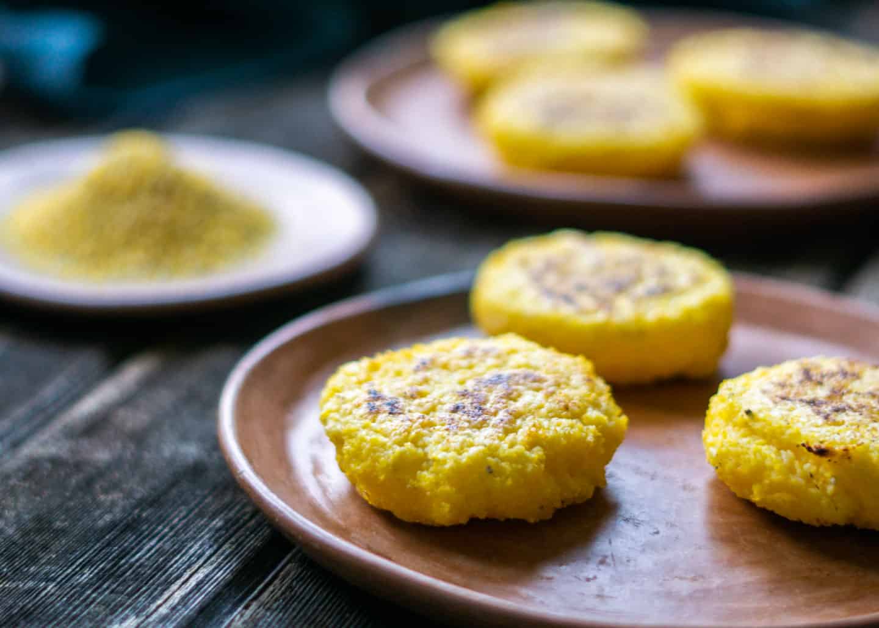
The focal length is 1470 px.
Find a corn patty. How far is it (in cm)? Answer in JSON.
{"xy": [471, 429], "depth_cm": 35.5}
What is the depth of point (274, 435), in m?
0.386
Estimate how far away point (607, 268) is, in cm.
43.5
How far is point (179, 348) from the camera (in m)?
0.471
